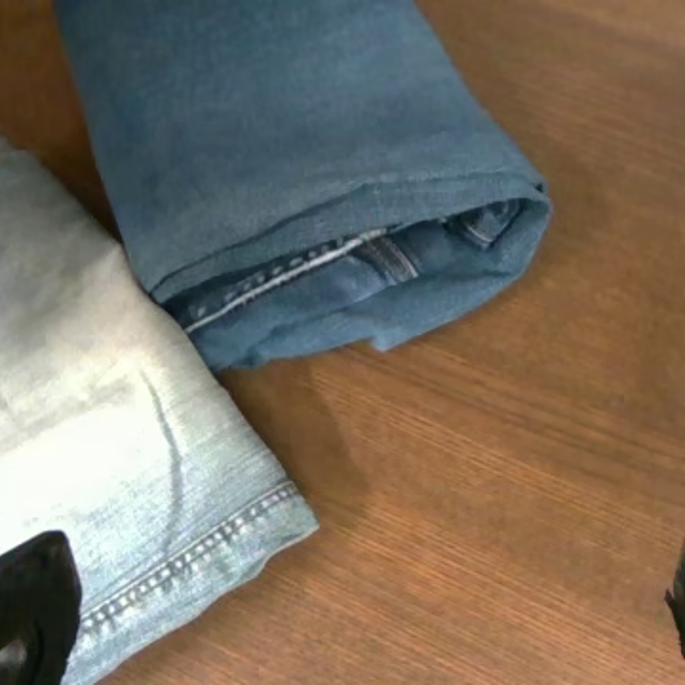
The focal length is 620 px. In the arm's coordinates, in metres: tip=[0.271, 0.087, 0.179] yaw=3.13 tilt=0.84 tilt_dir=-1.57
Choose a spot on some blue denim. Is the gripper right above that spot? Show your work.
Blue denim: pixel (328, 193)
Where the gripper would land: (385, 581)
Offset right in the image ~ -0.025 m
Offset up in the image ~ 0.157 m
Image right, in the arm's axes = (cos(yaw), sin(yaw)) = (cos(3.13), sin(3.13)) = (-1.000, 0.012)
Image up, in the arm's axes = (-sin(yaw), cos(yaw)) = (-0.012, -1.000)
Move = offset right * image right + offset up * image up = -0.025 * (-1.000, 0.012) + 0.157 * (-0.012, -1.000) = (0.023, -0.157) m
Goal = tip + move = (0.271, 0.087) + (0.023, -0.157) = (0.294, -0.070) m
Length of the move = sqrt(0.023**2 + (-0.157)**2) = 0.159 m
Lined up (within 0.02 m)? 0.159 >= 0.02, so no
